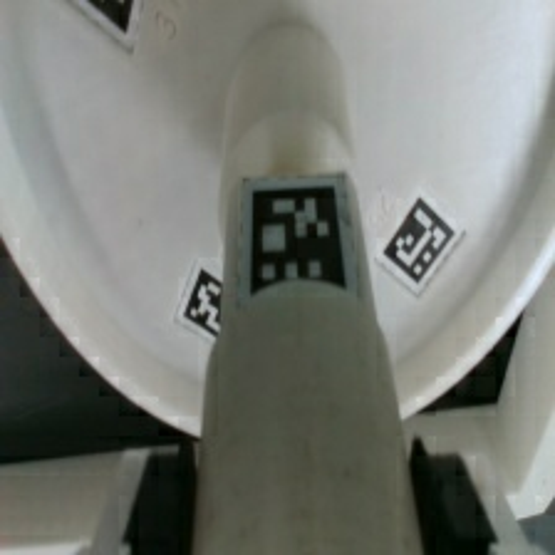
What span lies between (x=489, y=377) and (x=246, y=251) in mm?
170

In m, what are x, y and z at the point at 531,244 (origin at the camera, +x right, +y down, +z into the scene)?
(0.099, -0.006, 0.156)

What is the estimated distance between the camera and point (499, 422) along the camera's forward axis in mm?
205

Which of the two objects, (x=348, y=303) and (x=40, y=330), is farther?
(x=40, y=330)

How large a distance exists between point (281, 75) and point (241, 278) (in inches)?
1.54

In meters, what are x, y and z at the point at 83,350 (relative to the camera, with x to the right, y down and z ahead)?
(-0.081, 0.018, 0.161)

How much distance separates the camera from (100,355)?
164 millimetres

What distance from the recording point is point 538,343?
0.174m

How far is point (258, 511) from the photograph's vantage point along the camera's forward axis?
6.4cm

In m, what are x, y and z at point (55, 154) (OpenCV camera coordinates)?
(-0.083, -0.024, 0.144)

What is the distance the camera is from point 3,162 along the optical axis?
0.135 m

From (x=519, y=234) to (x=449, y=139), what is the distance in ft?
0.137

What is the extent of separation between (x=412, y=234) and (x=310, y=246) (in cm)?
9.6

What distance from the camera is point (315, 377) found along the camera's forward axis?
0.070 meters

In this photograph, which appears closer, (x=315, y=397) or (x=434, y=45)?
(x=315, y=397)

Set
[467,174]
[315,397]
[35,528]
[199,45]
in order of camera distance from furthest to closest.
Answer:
[35,528]
[467,174]
[199,45]
[315,397]

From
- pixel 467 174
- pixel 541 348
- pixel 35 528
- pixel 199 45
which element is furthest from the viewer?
pixel 35 528

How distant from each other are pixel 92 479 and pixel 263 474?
0.186 meters

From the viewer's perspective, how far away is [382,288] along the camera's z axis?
17.9cm

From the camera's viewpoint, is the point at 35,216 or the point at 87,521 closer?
the point at 35,216

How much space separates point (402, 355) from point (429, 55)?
9.3 cm

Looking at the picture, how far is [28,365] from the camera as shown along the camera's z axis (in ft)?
0.648

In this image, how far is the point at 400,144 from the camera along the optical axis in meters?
0.146
